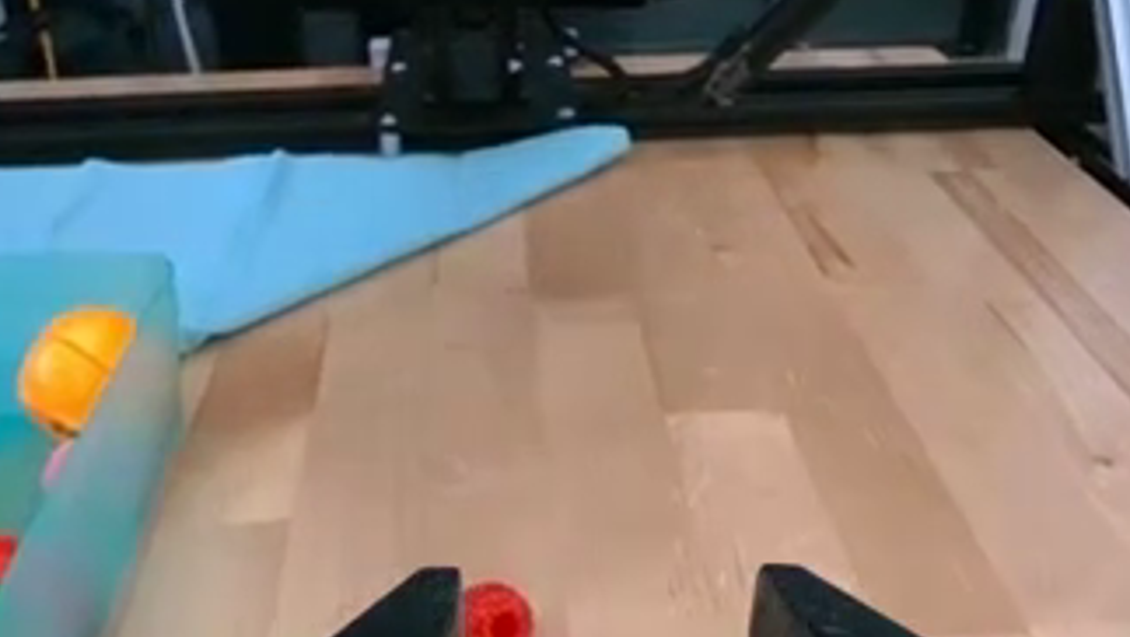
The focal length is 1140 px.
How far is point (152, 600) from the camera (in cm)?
36.5
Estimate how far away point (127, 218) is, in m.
0.61
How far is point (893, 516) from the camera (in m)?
0.40
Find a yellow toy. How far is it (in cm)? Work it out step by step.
Pixel: (85, 341)
Opposite edges: (35, 423), (102, 308)
Size in pixels = sqrt((102 - 35)**2 + (423 - 308)**2) = 133 px
Physical size ~ 4.8 cm
Distance from the camera = focal length * physical size / size in pixels = 1140 * 4.8 / 133 = 41.1 cm
